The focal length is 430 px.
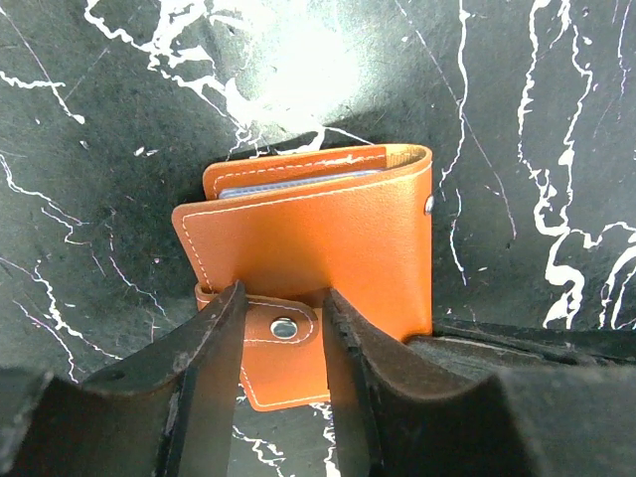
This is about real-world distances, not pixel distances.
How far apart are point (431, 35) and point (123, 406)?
5.31 inches

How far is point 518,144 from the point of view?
17.1 cm

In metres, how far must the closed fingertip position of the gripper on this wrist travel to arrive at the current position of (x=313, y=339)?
0.024

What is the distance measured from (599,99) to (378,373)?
0.523 ft

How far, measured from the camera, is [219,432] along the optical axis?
10.2 cm

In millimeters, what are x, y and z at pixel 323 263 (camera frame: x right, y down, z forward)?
(2, 8, 141)

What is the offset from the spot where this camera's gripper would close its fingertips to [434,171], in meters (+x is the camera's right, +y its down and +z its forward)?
(0.056, -0.044, 0.015)

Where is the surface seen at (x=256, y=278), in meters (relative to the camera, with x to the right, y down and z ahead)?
(-0.021, 0.013, 0.143)

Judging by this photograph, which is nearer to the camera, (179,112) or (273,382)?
(179,112)

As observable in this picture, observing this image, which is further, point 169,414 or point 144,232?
point 144,232

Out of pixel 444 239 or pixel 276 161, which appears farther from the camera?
pixel 444 239

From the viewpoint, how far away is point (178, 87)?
4.63 inches

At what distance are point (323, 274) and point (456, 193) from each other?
0.220 feet

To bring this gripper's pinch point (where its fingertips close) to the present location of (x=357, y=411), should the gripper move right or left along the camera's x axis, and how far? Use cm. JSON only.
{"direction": "right", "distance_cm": 2.0}

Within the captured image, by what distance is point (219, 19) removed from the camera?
11.3cm

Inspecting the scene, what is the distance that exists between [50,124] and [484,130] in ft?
0.469

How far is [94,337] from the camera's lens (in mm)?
149

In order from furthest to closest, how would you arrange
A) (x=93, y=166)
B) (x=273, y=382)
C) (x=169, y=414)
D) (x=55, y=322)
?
(x=273, y=382)
(x=55, y=322)
(x=93, y=166)
(x=169, y=414)

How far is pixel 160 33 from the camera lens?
0.358ft

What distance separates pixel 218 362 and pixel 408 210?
0.072m

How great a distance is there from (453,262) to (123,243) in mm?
136

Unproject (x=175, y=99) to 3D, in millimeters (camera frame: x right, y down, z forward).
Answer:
(-40, -39, 119)

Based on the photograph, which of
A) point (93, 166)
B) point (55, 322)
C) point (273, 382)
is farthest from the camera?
point (273, 382)

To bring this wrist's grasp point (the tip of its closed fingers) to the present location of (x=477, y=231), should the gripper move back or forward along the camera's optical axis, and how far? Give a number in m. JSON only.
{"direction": "forward", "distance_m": 0.040}

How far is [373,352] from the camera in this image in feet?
0.291

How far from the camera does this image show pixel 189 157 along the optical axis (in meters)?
0.128

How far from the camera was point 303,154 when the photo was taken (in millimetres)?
133
